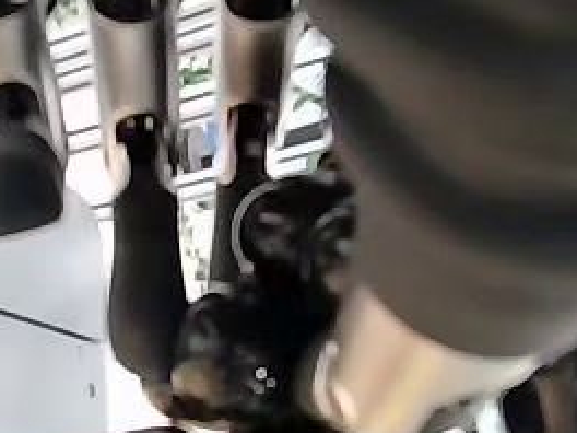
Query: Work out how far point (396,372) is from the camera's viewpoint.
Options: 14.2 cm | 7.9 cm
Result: 7.9 cm
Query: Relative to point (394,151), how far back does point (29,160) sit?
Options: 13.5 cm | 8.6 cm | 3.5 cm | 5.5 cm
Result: 5.5 cm
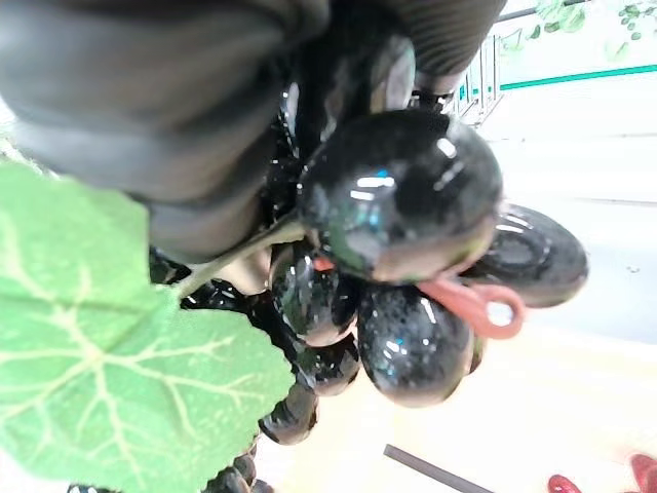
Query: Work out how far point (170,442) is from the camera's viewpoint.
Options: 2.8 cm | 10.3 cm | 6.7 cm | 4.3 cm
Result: 6.7 cm
